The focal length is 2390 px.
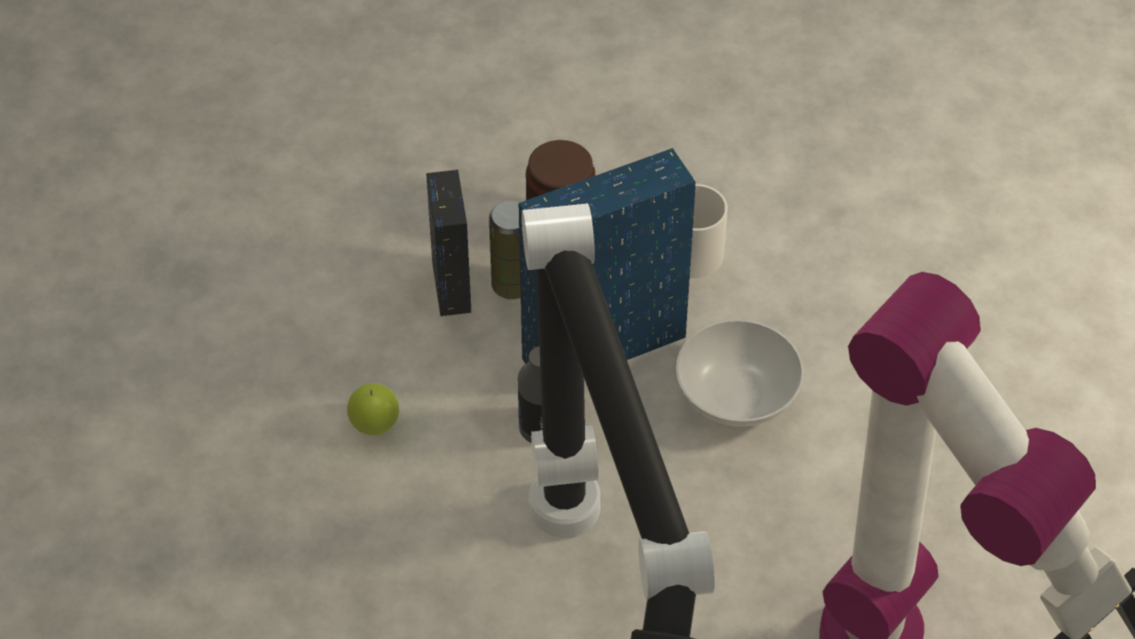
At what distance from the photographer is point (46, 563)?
8.991 feet

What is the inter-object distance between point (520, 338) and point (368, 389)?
0.726 feet

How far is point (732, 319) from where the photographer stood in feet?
9.511

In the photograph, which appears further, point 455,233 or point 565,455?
point 455,233

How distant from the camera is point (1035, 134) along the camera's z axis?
315.9 cm

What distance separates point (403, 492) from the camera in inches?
110.32

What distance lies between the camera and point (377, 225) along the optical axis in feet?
10.034

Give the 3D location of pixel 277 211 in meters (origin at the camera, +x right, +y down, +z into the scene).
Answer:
(-0.373, -0.139, 3.073)

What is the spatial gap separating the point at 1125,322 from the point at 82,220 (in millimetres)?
1324

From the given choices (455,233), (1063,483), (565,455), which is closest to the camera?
(1063,483)

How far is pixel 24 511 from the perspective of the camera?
2785 mm

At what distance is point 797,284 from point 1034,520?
88.9cm

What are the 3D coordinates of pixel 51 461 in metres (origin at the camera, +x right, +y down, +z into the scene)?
(-0.611, 0.169, 2.829)

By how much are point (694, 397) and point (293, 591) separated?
1.751 feet

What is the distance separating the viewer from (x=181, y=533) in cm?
276.6

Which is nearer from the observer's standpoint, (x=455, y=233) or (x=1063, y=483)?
(x=1063, y=483)

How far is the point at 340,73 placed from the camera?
322.8cm

